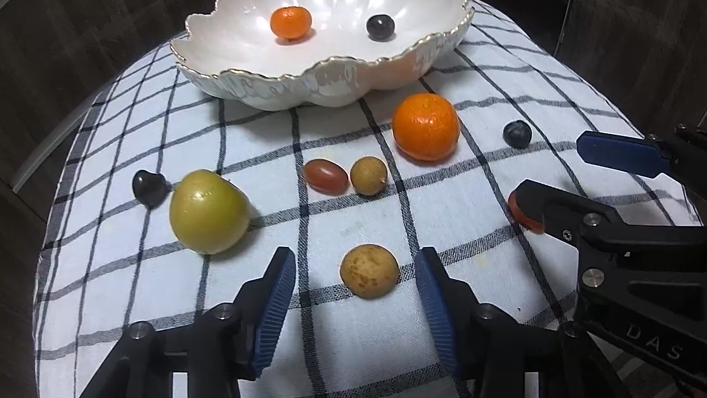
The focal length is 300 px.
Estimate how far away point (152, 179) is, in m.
0.187
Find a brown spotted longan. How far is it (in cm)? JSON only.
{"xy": [369, 270], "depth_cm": 13.4}
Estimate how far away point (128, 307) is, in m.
0.143
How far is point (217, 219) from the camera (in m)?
0.145
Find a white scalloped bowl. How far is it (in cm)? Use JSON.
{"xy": [240, 72], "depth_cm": 16.4}
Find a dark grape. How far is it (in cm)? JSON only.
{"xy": [379, 27], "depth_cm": 27.8}
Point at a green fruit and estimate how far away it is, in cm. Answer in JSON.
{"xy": [208, 212], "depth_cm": 14.2}
